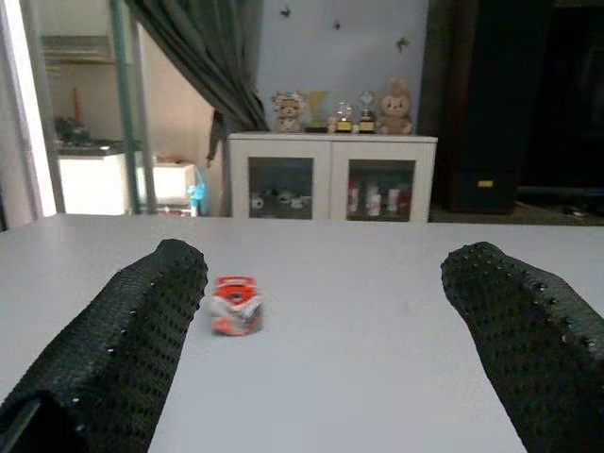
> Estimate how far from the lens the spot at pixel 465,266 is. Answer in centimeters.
9.8 centimeters
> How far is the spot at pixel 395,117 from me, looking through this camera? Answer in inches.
57.1 inches
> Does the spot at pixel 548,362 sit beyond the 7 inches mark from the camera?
nope
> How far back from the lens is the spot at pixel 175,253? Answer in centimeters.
9.4 centimeters
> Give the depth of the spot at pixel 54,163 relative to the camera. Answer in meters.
1.576 meters
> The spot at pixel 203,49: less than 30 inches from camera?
nope
